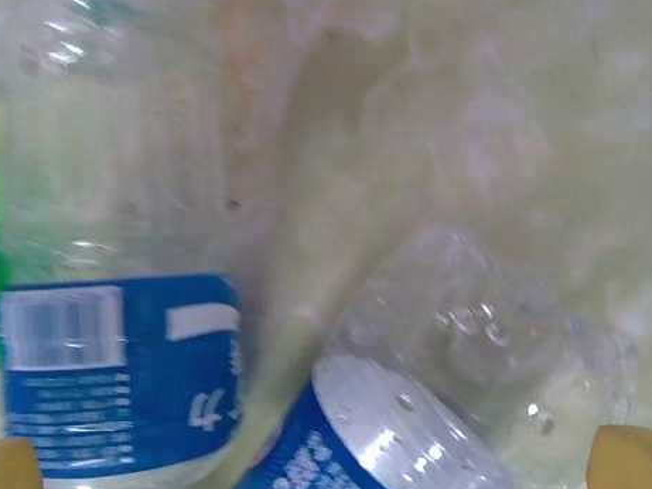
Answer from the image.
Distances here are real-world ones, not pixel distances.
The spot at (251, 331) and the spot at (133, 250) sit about 0.059 m from each other.
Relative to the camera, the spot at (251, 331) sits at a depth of 0.178 m.
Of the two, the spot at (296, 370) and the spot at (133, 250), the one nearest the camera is the spot at (133, 250).
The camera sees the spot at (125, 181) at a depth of 0.129 m.
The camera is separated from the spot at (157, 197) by 0.132 m.
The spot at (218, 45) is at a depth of 0.183 m.
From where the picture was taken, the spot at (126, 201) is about 0.129 m away.
